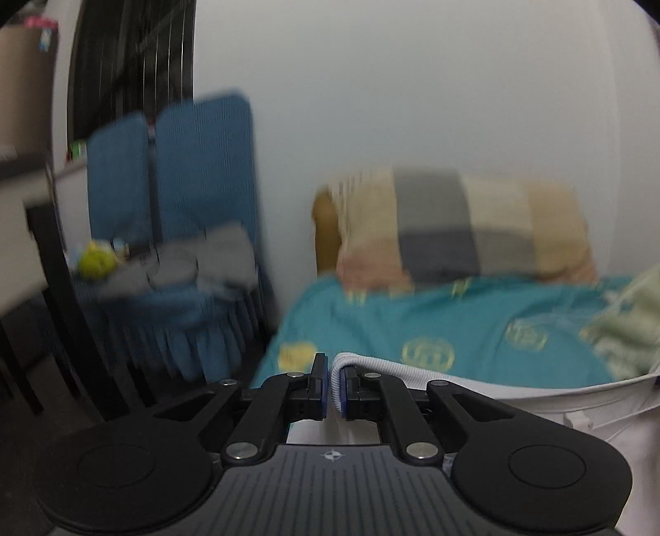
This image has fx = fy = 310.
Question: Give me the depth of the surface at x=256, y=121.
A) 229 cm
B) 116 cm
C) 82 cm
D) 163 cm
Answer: C

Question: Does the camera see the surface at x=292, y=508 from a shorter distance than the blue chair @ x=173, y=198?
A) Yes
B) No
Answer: A

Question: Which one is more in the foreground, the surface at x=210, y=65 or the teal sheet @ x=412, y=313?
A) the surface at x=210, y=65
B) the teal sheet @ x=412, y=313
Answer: B

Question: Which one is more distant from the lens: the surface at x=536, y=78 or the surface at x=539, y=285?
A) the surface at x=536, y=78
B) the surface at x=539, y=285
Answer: A

